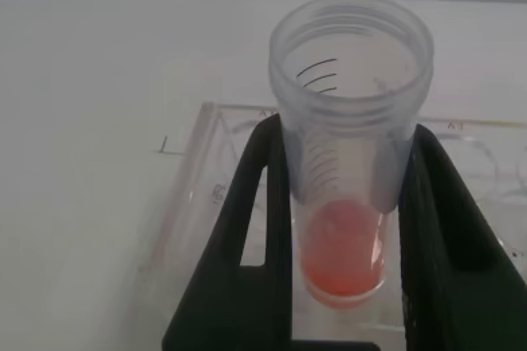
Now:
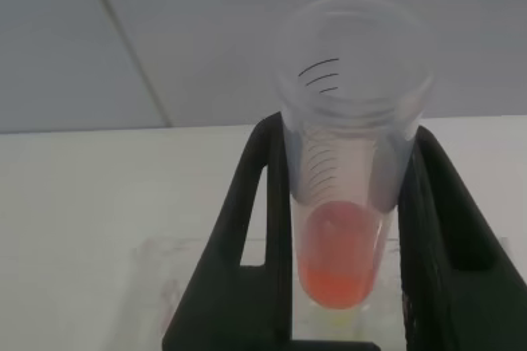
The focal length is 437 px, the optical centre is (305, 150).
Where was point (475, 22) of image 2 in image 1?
out of view
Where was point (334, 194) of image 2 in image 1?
moved
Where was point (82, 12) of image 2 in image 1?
out of view
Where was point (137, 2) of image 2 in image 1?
out of view
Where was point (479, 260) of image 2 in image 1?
on the gripper
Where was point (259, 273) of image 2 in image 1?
on the gripper
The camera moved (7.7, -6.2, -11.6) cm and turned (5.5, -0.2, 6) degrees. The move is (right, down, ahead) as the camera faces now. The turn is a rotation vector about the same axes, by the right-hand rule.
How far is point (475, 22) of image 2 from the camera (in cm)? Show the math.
Match in image 1: out of view, so can't triangulate
Depth by eye ≈ 35.0 cm
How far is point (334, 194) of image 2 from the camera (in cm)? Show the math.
Match in image 1: it moved, so can't triangulate
Depth by eye ≈ 11.2 cm
